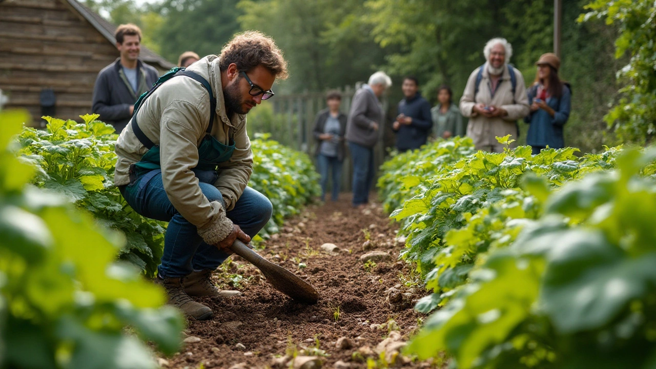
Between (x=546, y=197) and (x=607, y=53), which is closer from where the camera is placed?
(x=546, y=197)

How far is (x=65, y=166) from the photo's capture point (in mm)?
3668

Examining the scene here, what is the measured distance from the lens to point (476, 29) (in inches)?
622

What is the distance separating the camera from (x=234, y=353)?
279 cm

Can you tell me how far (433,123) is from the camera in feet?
36.5

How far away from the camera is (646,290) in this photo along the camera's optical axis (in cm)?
123

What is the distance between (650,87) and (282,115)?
9.82m

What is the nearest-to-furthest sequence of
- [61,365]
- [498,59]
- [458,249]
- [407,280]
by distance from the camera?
[61,365] < [458,249] < [407,280] < [498,59]

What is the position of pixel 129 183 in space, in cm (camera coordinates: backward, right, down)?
(-356, -118, -1)

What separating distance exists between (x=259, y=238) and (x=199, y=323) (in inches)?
86.8

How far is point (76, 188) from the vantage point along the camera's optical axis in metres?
3.42

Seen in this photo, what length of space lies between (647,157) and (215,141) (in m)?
2.57

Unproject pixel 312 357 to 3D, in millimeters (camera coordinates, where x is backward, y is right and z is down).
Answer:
(-2447, -64, 708)

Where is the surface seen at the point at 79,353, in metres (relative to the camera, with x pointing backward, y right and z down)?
(-1.25, -0.52, 0.35)

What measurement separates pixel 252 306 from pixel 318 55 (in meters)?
21.3

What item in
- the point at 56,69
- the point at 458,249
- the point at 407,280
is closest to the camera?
the point at 458,249

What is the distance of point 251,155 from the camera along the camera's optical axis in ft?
13.6

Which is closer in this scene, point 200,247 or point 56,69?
point 200,247

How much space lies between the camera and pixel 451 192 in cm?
346

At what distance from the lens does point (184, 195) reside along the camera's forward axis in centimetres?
320

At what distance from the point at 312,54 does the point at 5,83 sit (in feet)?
47.5

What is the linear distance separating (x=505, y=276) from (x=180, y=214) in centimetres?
229

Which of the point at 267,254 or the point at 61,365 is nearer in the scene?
the point at 61,365
